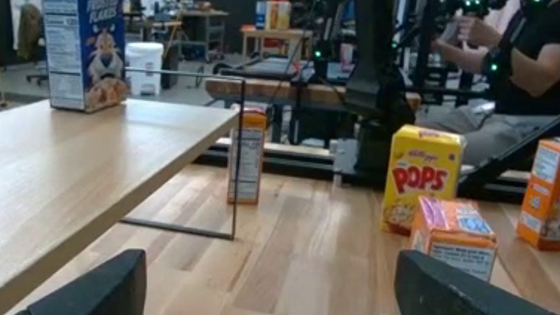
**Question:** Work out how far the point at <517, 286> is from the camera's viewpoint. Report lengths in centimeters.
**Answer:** 49.7cm.

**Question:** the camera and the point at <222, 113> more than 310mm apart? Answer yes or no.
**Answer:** Yes.

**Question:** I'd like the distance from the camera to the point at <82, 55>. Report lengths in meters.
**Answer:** 0.416m.

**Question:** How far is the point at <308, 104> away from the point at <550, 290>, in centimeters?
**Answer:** 133.3cm.

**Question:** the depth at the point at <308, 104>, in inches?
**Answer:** 70.0in.

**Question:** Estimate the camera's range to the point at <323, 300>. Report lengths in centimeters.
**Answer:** 43.7cm.

